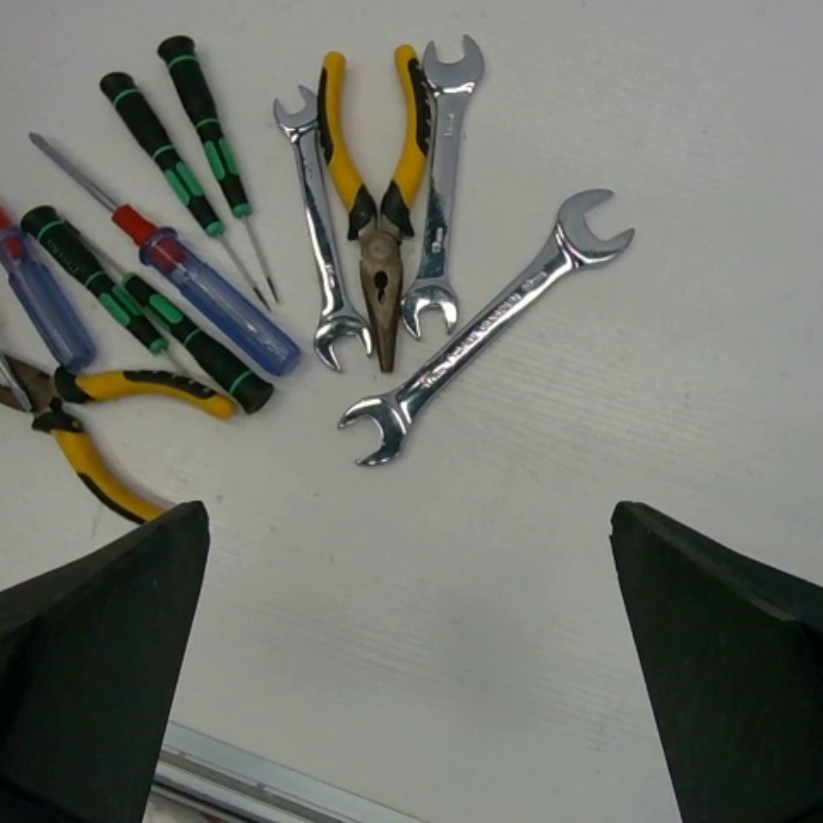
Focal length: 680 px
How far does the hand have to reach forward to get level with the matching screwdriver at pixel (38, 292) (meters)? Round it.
0.19 m.
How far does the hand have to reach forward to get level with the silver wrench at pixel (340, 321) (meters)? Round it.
0.18 m.
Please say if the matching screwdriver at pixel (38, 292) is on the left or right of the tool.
Left.
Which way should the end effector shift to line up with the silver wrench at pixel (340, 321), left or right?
Left.
